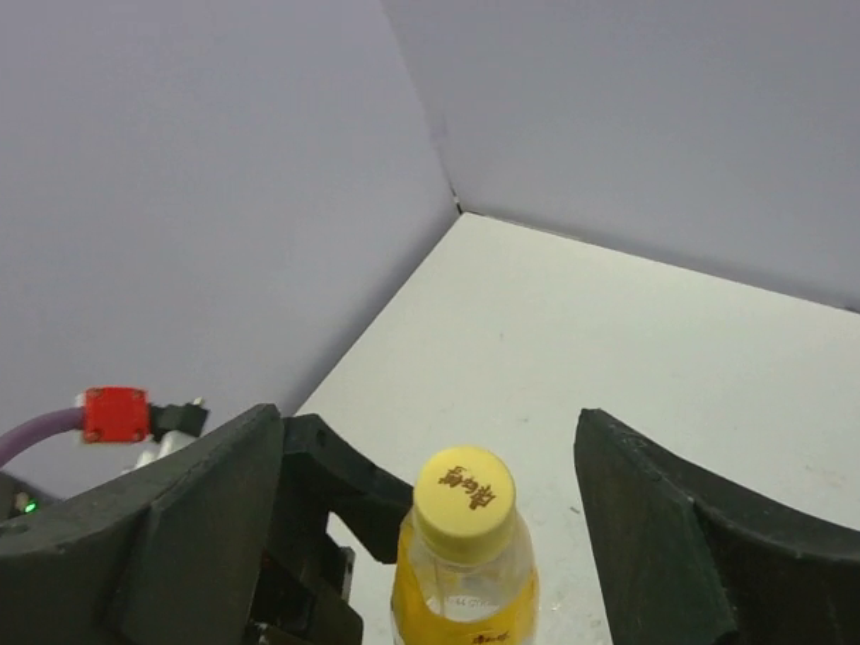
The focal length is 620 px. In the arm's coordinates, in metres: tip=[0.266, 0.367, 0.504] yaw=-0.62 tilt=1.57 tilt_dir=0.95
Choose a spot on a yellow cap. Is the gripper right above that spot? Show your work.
Yellow cap: at (466, 481)
Spot straight below the gripper: (467, 484)
Error right in the picture: about -0.001 m
Error up in the picture: about 0.001 m
Picture right, in the arm's axes = (cos(yaw), sin(yaw)) = (cos(-0.62), sin(-0.62)) = (0.814, -0.581)
Picture up, in the arm's axes = (-sin(yaw), cos(yaw)) = (0.581, 0.814)
Move = error right * picture right + error up * picture up = -0.001 * (0.814, -0.581) + 0.001 * (0.581, 0.814) = (0.000, 0.001) m
Goal = tip + move = (0.266, 0.367) + (0.000, 0.001) = (0.266, 0.368) m
Distance to move = sqrt(0.000^2 + 0.001^2) = 0.001 m
Lined up (within 0.02 m)? 0.001 < 0.02, so yes
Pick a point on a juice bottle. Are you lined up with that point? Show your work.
Juice bottle: at (466, 586)
Spot straight below the gripper: (467, 484)
Error right in the picture: about -0.012 m
Error up in the picture: about -0.015 m
Picture right, in the arm's axes = (cos(yaw), sin(yaw)) = (cos(-0.62), sin(-0.62)) = (0.814, -0.581)
Picture up, in the arm's axes = (-sin(yaw), cos(yaw)) = (0.581, 0.814)
Move = error right * picture right + error up * picture up = -0.012 * (0.814, -0.581) + (-0.015) * (0.581, 0.814) = (-0.018, -0.005) m
Goal = tip + move = (0.266, 0.367) + (-0.018, -0.005) = (0.248, 0.362) m
Distance to move = sqrt((-0.018)^2 + (-0.005)^2) = 0.019 m
Lined up (within 0.02 m)? 0.019 < 0.02, so yes
